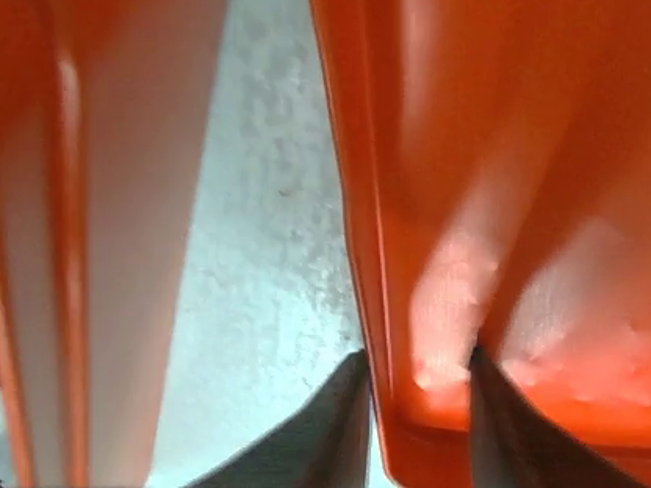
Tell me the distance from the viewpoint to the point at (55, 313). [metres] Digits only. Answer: 0.075
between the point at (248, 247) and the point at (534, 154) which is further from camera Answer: point at (248, 247)
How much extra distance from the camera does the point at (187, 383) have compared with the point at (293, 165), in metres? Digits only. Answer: 0.052
